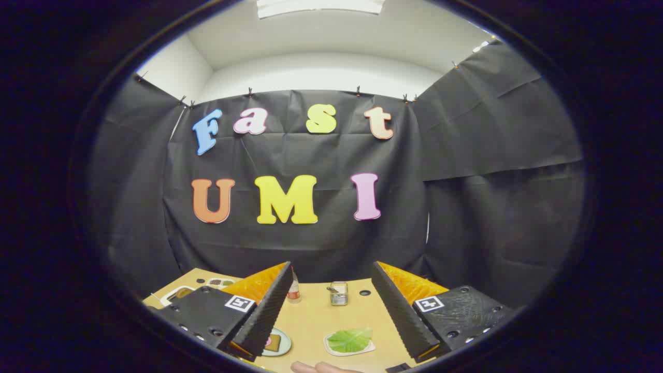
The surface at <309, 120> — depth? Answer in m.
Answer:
0.953 m.
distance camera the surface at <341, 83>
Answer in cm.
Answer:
100.3 cm.
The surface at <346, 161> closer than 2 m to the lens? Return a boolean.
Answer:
True
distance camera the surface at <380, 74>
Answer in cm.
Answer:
105.1 cm.
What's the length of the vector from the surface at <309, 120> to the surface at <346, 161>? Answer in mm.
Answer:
387 mm.
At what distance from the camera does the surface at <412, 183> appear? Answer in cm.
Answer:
97.5 cm.
